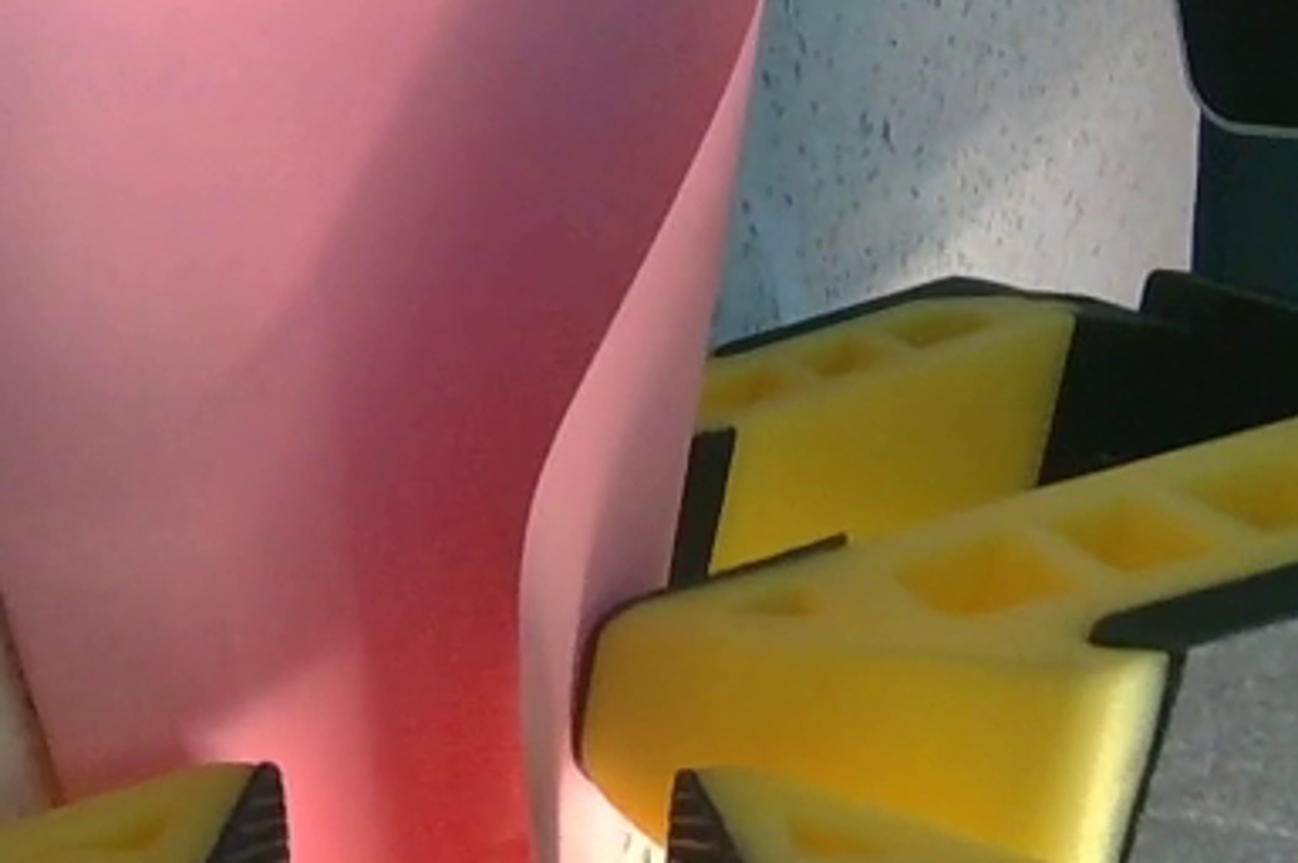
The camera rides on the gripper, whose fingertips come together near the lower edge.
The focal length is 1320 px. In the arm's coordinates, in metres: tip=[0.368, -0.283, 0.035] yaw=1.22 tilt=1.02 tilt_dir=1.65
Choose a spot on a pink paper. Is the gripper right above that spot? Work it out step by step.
Pink paper: pixel (291, 28)
Where the gripper would land: (245, 755)
Gap right in the image ~ 0.005 m
Gap up in the image ~ 0.057 m
Image right, in the arm's axes = (cos(yaw), sin(yaw)) = (cos(1.22), sin(1.22)) = (0.344, 0.939)
Image up, in the arm's axes = (-sin(yaw), cos(yaw)) = (-0.939, 0.344)
Move = gap right * image right + gap up * image up = 0.005 * (0.344, 0.939) + 0.057 * (-0.939, 0.344) = (-0.052, 0.024) m
New position = tip + move = (0.368, -0.283) + (-0.052, 0.024) = (0.316, -0.259) m
Distance to move = sqrt((-0.052)**2 + 0.024**2) = 0.057 m
Lined up (within 0.02 m)? 0.057 >= 0.02, so no
